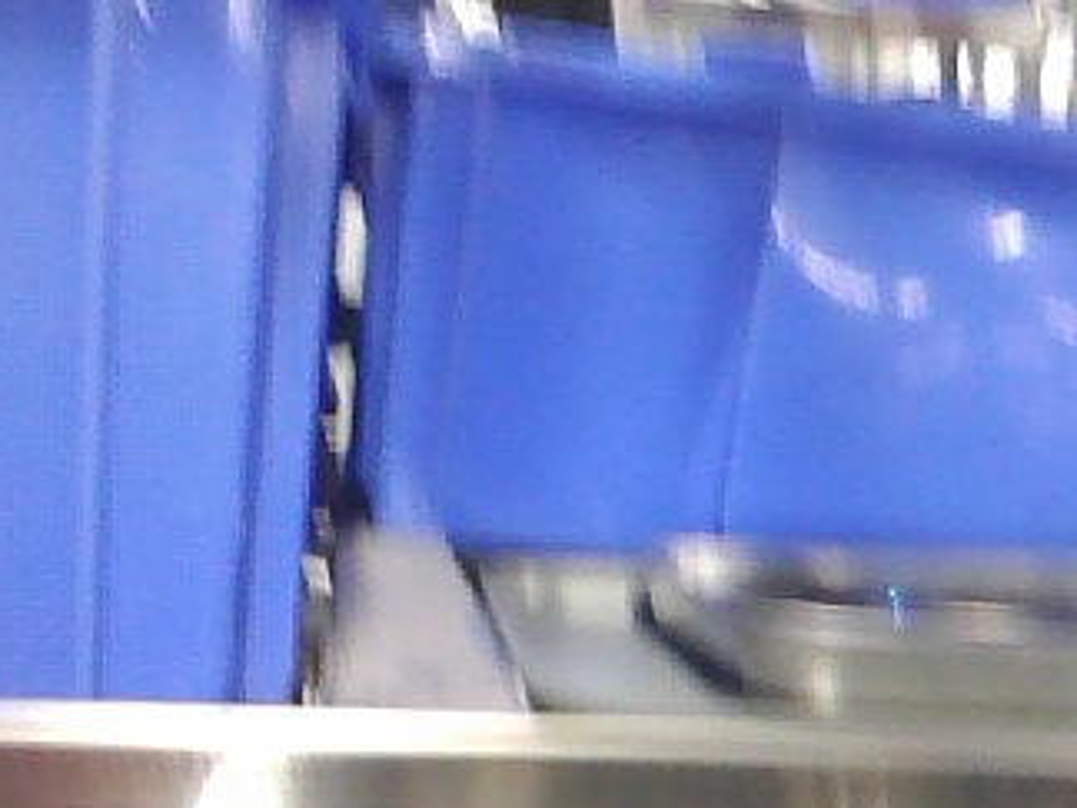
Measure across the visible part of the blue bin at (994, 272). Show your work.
Real size ≈ 15.3 cm
Endpoints: (967, 543), (1009, 123)
Apparent size = √((1009 - 967)² + (543 - 123)²) = 422 px
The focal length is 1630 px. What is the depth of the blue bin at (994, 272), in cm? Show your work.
Depth = focal length × real size / apparent size = 1630 × 15.3 / 422 = 59.1 cm
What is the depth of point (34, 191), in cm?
29.6
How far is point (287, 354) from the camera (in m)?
0.32
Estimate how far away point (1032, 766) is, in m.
0.30
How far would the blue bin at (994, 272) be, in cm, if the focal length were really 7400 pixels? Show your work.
Depth = focal length × real size / apparent size = 7400 × 15.3 / 422 = 268.3 cm
